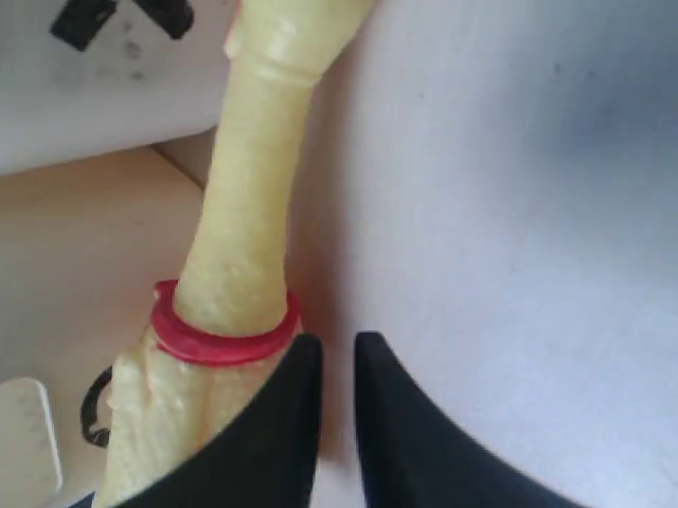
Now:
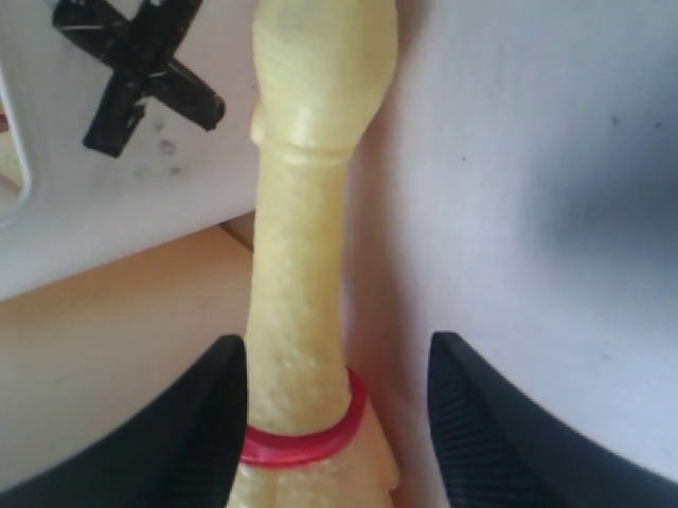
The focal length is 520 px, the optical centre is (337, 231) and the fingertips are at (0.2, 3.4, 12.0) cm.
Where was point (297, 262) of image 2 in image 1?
[257, 176]
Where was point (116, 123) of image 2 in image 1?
[85, 14]
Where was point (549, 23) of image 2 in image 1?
out of view
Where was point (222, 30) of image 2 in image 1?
out of view
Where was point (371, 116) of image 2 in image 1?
[345, 42]
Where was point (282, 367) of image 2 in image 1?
[230, 275]
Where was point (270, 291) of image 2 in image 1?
[226, 201]
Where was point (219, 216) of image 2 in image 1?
[173, 131]
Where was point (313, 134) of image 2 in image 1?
[290, 51]
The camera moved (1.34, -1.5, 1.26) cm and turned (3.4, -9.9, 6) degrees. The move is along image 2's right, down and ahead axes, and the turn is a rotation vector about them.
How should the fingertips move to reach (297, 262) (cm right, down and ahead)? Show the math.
In image 1: (257, 176)
Lens distortion: small
Without the rotation = (257, 176) rotated by (-3.4, 9.9, -6) degrees = (344, 211)
Shift in y = 211 − 262 = -51 px
Pixels from centre = 211 − 231 = -20 px
Depth = (focal length × move down − pixels from centre × move ahead) / shift = (520 × (-1.5) − (-20) × 1.26) / (-51) = (-780 − (-25.2)) / (-51) = -754.8 / (-51) = 14.8 cm
Right of the camera = (x − centre x) × depth / focal length = (297 − 337) × 14.8 / 520 = -1.1 cm
Down from the camera = (y − centre y) × depth / focal length = (262 − 231) × 14.8 / 520 = 0.9 cm
Offset = (right, down, depth) − fingertips = (-1.1, 0.9, 14.8) − (0.2, 3.4, 12.0) = (-1.3, -2.5, 2.8) cm
Between the fingers? no
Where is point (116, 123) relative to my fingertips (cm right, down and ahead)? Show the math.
In image 1: (85, 14)
Lens distortion: small
Without the rotation = (85, 14) rotated by (-3.4, 9.9, -6) degrees = (175, 83)
Shift in x = 175 − 116 = 59 px
Pixels from centre = 175 − 337 = -162 px
Depth = (focal length × move right − pixels from centre × move ahead) / shift = (520 × 1.34 − (-162) × 1.26) / 59 = (696.8 − (-204.12)) / 59 = 900.92 / 59 = 15.3 cm
Right of the camera = (x − centre x) × depth / focal length = (116 − 337) × 15.3 / 520 = -6.5 cm
Down from the camera = (y − centre y) × depth / focal length = (123 − 231) × 15.3 / 520 = -3.2 cm
Offset = (right, down, depth) − fingertips = (-6.5, -3.2, 15.3) − (0.2, 3.4, 12.0) = (-6.7, -6.6, 3.3) cm
Between the fingers? no
